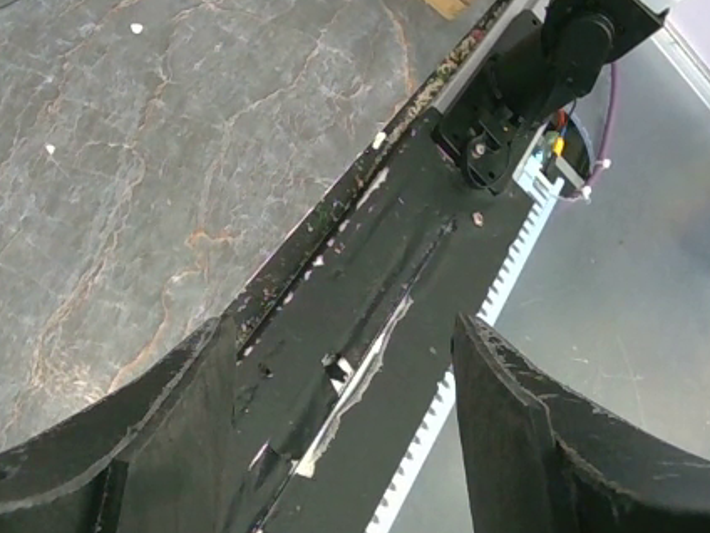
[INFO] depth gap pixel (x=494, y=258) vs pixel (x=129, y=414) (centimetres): 42.9
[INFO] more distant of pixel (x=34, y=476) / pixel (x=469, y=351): pixel (x=469, y=351)
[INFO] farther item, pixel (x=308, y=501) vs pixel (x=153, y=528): pixel (x=308, y=501)
